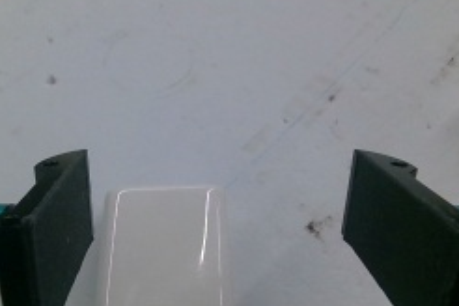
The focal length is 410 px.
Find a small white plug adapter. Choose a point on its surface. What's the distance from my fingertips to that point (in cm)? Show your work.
Where the fingertips would meet: at (217, 200), depth: about 11.4 cm
Small white plug adapter: at (166, 254), depth: about 14.1 cm
Forward = object depth - fingertip depth = 14.1 - 11.4 = 2.7 cm
Right of the fingertips: about -1.5 cm
Down from the fingertips: about 2.1 cm
Straight-line distance = sqrt(forward^2 + right^2 + down^2) = sqrt(2.7^2 + (-1.5)^2 + 2.1^2) = 3.7 cm
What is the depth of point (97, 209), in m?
0.181
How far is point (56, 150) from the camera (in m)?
0.198
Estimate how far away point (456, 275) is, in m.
0.072
